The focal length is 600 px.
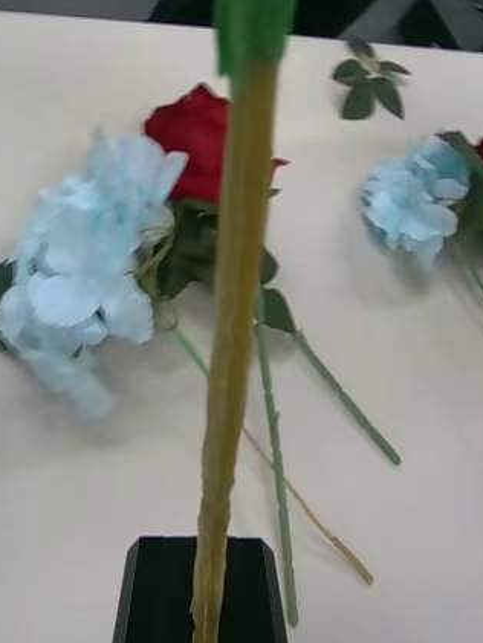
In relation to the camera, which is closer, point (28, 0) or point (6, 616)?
point (6, 616)

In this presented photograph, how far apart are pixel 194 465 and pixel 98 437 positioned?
6.1 centimetres

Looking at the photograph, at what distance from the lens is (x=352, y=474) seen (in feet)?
1.394

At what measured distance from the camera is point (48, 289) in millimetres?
289

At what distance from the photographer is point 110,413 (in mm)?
361

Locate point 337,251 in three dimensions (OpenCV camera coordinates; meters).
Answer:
(0.081, -0.061, 0.517)

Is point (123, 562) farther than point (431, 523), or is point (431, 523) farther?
point (431, 523)

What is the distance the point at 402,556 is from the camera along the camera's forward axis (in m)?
0.416

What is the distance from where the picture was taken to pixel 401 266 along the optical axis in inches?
21.63

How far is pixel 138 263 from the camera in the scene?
1.154 feet

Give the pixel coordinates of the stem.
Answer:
(228, 378)

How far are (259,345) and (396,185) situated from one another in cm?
21.0

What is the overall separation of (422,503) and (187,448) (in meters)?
0.181

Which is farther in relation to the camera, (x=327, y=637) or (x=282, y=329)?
(x=282, y=329)

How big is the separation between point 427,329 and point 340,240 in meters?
0.106

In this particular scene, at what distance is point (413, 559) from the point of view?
0.419m

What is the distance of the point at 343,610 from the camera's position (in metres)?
0.380

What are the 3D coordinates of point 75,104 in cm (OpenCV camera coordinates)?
(-13.0, -17.1, 44.9)
